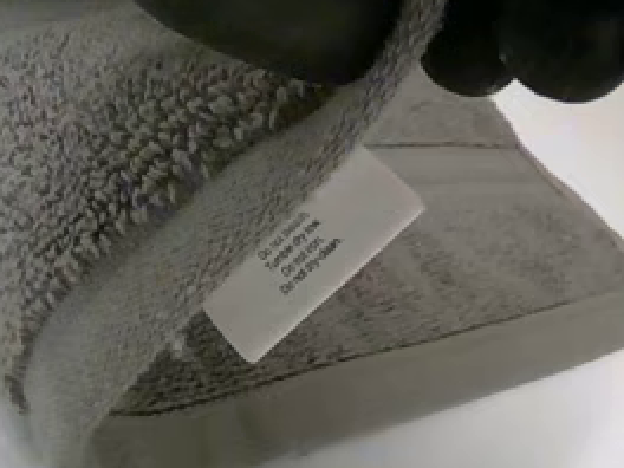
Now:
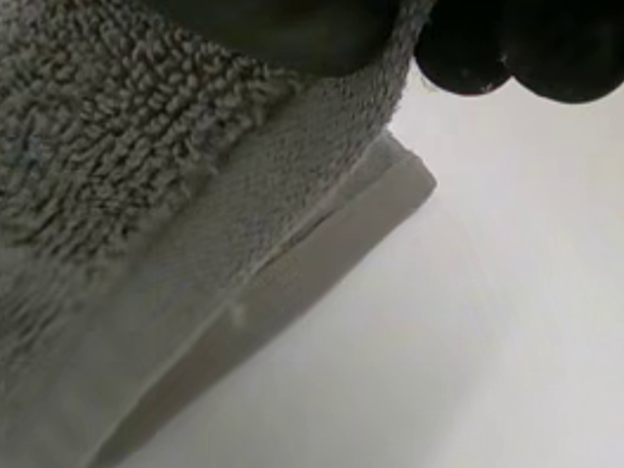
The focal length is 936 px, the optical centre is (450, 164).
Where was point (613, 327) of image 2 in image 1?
out of view
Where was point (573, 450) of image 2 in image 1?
out of view
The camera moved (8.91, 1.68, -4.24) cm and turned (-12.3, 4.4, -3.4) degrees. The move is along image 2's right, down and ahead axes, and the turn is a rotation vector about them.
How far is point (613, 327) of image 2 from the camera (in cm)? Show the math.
In image 1: out of view, so can't triangulate
Estimated depth ≈ 42.1 cm
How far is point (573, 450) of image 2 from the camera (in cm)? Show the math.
In image 1: out of view, so can't triangulate
Estimated depth ≈ 35.1 cm
